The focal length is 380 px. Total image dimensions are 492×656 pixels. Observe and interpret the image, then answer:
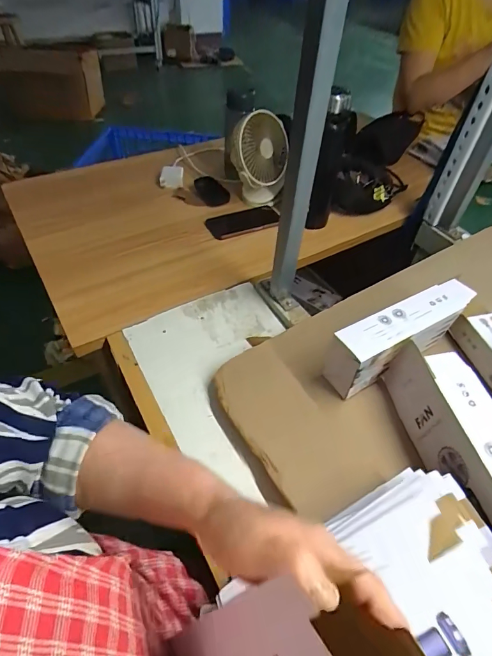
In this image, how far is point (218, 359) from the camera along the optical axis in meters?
0.610

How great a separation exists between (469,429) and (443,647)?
19.4cm

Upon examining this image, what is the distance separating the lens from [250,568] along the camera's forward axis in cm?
20.3

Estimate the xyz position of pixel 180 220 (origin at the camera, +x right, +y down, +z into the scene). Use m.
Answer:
(-0.146, -0.238, 0.853)

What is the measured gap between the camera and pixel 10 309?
5.382 ft

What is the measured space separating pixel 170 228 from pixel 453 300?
1.868 ft

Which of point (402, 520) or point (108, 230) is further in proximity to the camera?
point (108, 230)

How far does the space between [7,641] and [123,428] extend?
0.512ft

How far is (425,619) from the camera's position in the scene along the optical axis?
32.9cm

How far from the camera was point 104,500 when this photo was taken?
11.84 inches

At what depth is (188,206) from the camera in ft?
2.948

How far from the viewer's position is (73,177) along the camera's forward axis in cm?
101.8

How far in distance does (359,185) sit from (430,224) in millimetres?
181

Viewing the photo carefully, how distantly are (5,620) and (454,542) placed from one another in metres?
0.354

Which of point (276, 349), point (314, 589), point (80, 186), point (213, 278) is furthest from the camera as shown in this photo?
point (80, 186)

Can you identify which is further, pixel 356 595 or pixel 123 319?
pixel 123 319

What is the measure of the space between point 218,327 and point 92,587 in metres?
0.442

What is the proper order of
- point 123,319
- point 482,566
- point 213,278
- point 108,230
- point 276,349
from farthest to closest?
1. point 108,230
2. point 213,278
3. point 123,319
4. point 276,349
5. point 482,566

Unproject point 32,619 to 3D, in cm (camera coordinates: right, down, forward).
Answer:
(-10.7, 14.6, 19.3)

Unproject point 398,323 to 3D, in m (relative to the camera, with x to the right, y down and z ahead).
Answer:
(0.197, -0.005, 0.497)

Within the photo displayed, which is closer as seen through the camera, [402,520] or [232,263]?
[402,520]

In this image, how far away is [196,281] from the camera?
2.391 ft

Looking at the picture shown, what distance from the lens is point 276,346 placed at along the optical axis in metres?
0.578
